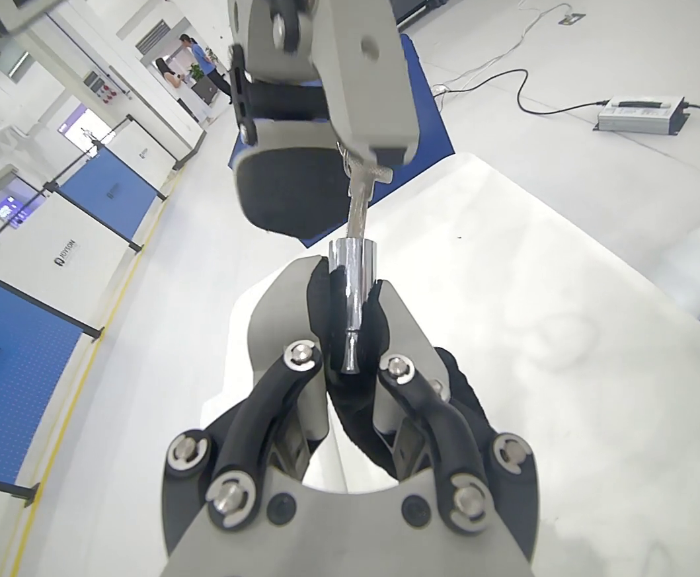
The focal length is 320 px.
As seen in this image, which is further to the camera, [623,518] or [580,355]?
[580,355]

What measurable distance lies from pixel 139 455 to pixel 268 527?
2043mm

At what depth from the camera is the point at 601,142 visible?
1178 millimetres

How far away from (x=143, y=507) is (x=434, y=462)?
1845 mm

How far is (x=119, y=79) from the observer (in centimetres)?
482.0

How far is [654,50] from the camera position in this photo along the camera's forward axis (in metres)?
1.304

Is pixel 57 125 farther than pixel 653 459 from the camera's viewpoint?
Yes

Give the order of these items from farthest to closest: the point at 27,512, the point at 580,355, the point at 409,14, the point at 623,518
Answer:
the point at 409,14
the point at 27,512
the point at 580,355
the point at 623,518

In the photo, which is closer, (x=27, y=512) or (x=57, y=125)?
(x=27, y=512)

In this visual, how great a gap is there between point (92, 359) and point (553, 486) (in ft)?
11.752

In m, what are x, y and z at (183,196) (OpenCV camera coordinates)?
(-2.362, -1.302, 4.425)

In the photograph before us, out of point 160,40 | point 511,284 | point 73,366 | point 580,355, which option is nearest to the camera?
point 580,355

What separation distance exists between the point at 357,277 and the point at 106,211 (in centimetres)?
496.9

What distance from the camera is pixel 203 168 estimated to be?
15.635ft

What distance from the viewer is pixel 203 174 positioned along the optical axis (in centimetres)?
455.8

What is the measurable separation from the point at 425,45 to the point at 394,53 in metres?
3.542

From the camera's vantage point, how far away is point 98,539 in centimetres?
138.2

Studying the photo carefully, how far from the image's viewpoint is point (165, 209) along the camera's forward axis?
4.585m

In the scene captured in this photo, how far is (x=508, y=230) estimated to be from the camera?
17.06 inches

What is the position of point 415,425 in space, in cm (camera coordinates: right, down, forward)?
(1.6, 3.4, 7.7)

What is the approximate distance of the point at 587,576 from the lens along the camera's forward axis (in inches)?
8.24

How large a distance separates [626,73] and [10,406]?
422.4 centimetres

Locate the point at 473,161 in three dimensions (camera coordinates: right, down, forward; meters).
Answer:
(0.222, -0.228, 0.560)
